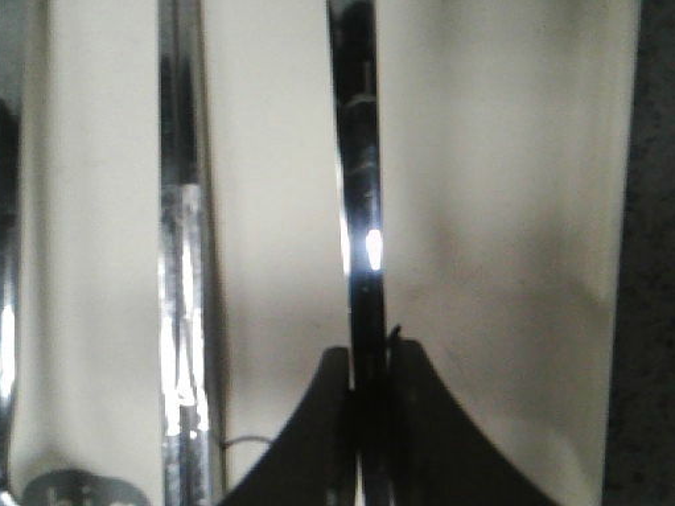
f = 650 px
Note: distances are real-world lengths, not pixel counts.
From the spot at pixel column 624, row 50 to the spot at pixel column 278, row 460 it is 10 centimeters.
Going straight from the spot at pixel column 476, row 167 to the spot at pixel column 11, row 448 covers 13 centimeters.
Looking through the camera, the spot at pixel column 624, row 50 is about 13 centimeters away.
The distance between the lens and the spot at pixel column 11, row 448 is 16 centimeters.
In this photo, of the spot at pixel column 278, row 460 and the spot at pixel column 476, row 167, the more distant one is the spot at pixel column 476, row 167.
The spot at pixel column 367, row 50 sits 9 centimeters from the camera.
